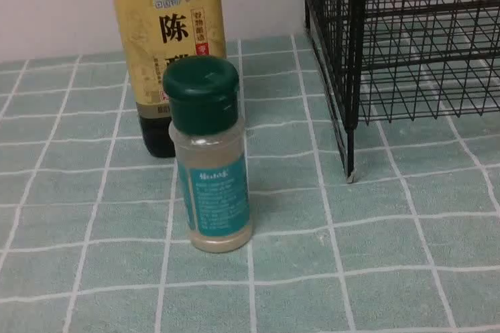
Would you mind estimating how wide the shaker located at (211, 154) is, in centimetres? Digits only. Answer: 3.5
